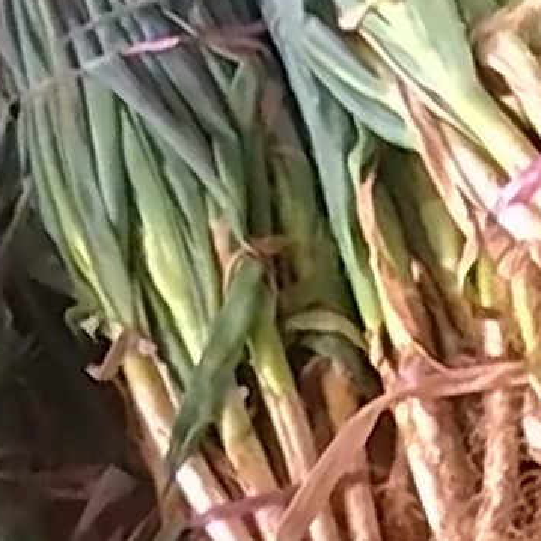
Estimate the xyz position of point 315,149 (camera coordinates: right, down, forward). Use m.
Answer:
(0.043, -0.113, 1.055)

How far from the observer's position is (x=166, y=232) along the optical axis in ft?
3.40

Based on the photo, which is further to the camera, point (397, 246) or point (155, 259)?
point (155, 259)

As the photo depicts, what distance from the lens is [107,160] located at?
1.12m

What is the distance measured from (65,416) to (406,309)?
370 millimetres

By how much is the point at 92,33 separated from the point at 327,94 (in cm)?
33.5

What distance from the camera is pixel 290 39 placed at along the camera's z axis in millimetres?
1139

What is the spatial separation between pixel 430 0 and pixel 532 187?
0.675 feet

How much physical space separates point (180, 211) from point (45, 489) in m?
0.28

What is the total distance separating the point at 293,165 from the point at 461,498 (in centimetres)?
41.1

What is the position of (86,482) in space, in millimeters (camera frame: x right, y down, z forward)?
(-168, 195, 1003)

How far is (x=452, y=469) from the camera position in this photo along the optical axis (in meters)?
0.79

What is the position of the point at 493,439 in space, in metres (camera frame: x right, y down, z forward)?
(0.163, 0.123, 0.792)

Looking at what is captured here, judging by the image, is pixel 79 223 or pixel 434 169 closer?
pixel 434 169

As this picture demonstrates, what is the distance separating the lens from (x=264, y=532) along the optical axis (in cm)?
81.1

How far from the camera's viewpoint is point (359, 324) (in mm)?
946

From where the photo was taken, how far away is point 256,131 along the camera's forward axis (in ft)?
3.58

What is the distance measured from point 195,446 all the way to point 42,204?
430 mm

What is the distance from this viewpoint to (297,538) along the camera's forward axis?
2.521ft

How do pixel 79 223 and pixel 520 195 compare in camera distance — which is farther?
pixel 79 223

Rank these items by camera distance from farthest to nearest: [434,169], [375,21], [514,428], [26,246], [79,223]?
[26,246] → [79,223] → [375,21] → [434,169] → [514,428]

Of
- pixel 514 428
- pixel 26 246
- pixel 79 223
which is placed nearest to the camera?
pixel 514 428

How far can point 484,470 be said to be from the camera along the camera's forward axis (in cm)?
77.2
